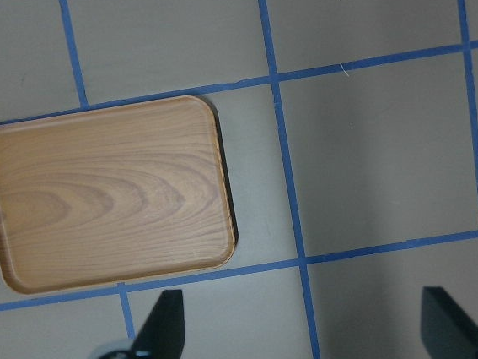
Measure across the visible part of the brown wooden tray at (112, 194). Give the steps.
Physical size ≈ 22.3 cm
Edge pixels: (96, 111), (121, 279)
Size in pixels = √((121 − 96)² + (279 − 111)²) = 170 px
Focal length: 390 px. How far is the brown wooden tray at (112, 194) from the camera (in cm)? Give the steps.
Distance from the camera = focal length × physical size ÷ size in pixels = 390 × 22.3 ÷ 170 = 51.2 cm
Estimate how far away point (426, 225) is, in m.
0.51
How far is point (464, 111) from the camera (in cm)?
49.5
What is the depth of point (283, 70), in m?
0.49
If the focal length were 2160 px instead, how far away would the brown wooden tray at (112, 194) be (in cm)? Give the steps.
Distance from the camera = focal length × physical size ÷ size in pixels = 2160 × 22.3 ÷ 170 = 283.3 cm
